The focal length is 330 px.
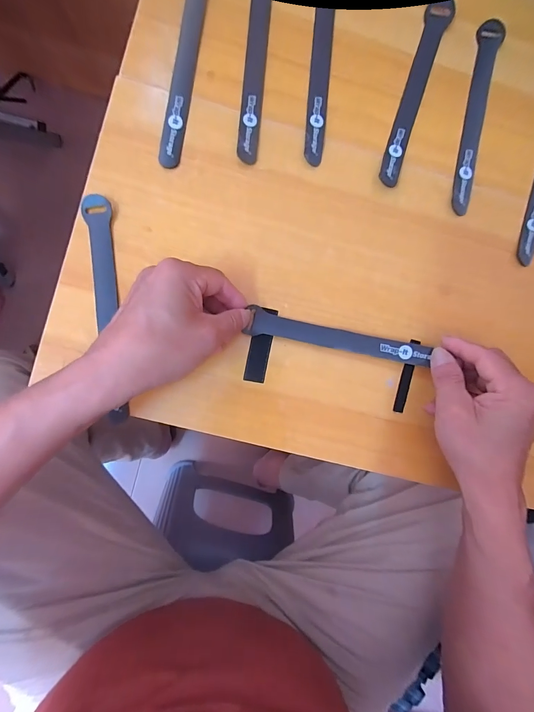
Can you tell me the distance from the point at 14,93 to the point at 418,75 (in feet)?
3.073

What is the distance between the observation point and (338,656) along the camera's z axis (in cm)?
36.7

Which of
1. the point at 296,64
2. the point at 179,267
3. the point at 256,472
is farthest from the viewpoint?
the point at 256,472

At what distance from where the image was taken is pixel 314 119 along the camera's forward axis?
31.3 cm

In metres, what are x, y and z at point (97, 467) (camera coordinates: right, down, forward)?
(-0.205, 0.135, 0.398)

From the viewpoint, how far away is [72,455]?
0.363m

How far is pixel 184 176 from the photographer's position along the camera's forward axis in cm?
30.7

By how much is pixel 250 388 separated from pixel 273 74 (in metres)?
0.299

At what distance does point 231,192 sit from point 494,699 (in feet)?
1.583

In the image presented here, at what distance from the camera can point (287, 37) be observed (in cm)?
31.4

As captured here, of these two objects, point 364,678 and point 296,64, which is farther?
point 364,678

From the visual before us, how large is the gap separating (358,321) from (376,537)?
0.857 feet

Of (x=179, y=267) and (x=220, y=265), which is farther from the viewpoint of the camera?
(x=220, y=265)

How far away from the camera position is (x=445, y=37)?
329 mm

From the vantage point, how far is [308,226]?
0.315m

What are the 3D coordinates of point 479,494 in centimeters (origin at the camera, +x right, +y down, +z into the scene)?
(16.6, 10.8, 25.7)

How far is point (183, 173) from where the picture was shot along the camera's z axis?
306 mm

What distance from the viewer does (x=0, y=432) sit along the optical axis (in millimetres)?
191

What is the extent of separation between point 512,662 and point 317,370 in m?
0.271

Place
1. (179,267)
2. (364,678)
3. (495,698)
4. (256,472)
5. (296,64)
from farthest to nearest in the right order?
(256,472) > (364,678) > (296,64) > (495,698) > (179,267)

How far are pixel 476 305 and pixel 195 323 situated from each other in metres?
0.280

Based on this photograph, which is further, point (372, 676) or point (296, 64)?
point (372, 676)

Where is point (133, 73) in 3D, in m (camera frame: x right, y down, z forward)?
(-0.122, -0.258, 0.300)
